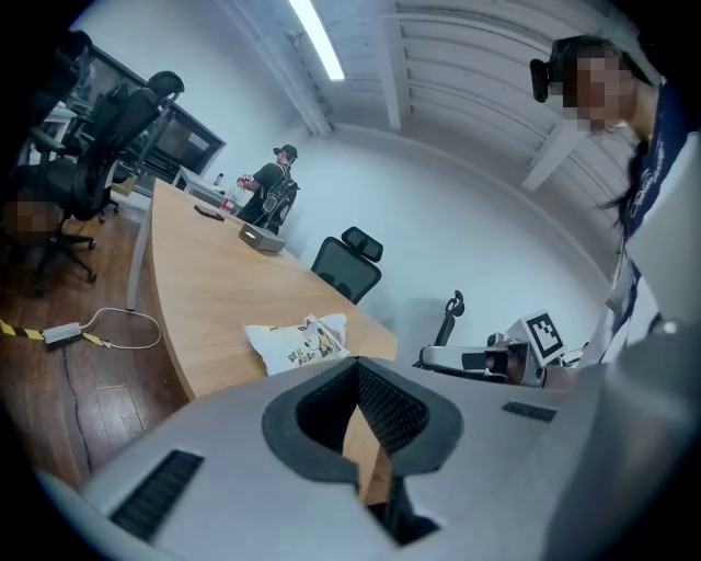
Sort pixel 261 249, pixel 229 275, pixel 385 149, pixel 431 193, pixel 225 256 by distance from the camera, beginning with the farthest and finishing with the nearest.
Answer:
1. pixel 385 149
2. pixel 431 193
3. pixel 261 249
4. pixel 225 256
5. pixel 229 275

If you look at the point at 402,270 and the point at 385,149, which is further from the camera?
the point at 385,149

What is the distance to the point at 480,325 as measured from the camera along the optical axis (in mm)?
1329

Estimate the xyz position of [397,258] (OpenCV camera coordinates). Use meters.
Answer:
(0.451, -0.210, 1.653)

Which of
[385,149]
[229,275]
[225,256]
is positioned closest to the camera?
[229,275]

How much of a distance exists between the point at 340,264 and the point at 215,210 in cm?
88.9

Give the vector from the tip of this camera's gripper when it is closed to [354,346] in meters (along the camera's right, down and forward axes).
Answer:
(-0.004, 0.130, 0.314)

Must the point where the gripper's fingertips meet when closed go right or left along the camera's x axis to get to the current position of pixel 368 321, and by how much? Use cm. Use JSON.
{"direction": "right", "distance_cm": 6.6}

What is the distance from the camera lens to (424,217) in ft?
5.30

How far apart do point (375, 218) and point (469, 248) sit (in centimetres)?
104.1

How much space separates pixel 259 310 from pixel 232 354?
5.32 inches

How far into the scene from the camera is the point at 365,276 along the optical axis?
4.249 ft

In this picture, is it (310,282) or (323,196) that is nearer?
(310,282)

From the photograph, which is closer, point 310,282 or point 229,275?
point 229,275

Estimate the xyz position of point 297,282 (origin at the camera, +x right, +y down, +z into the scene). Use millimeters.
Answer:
(-215, 14, 621)

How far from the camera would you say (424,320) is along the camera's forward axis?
1.50 metres

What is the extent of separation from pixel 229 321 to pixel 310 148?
9.802 ft

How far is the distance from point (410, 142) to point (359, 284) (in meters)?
1.93

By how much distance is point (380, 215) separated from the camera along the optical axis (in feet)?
5.76

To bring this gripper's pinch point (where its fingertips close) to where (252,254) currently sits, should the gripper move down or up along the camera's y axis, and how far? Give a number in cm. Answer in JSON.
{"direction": "up", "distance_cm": 14.1}

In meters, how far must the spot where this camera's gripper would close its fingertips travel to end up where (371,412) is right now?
0.04

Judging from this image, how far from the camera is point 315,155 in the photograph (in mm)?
2155

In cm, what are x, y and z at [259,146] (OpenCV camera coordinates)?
(-148.1, -208.8, 198.5)

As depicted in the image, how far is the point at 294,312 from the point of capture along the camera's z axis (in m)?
0.39

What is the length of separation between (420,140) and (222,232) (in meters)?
2.29

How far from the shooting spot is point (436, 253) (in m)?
1.54

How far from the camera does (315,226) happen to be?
6.439 feet
